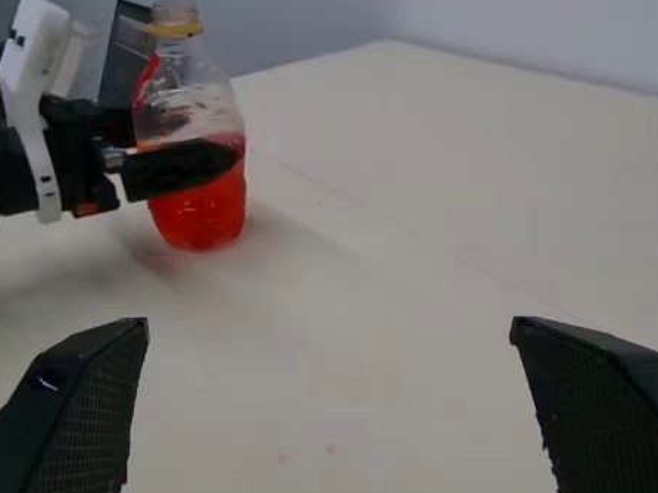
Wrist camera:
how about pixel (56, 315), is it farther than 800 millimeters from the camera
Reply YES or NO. NO
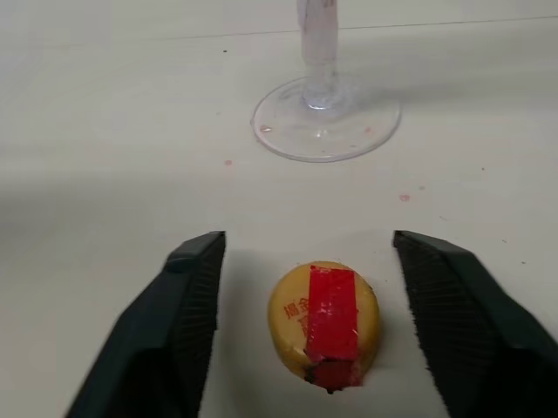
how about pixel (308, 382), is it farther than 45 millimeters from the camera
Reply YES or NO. YES
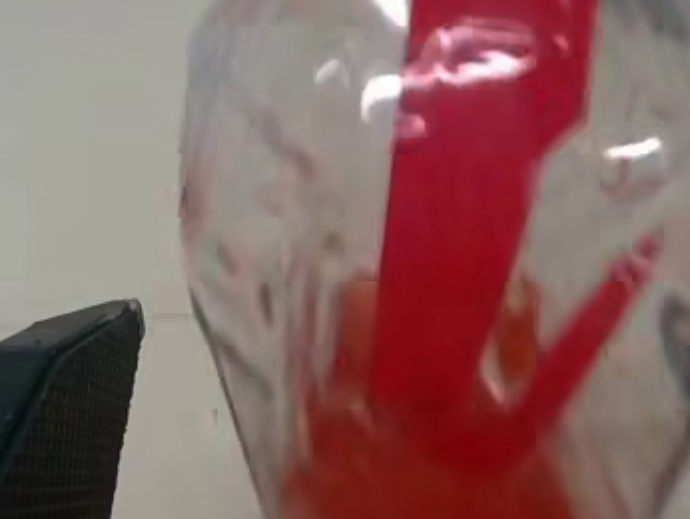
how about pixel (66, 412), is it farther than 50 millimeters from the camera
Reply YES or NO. YES
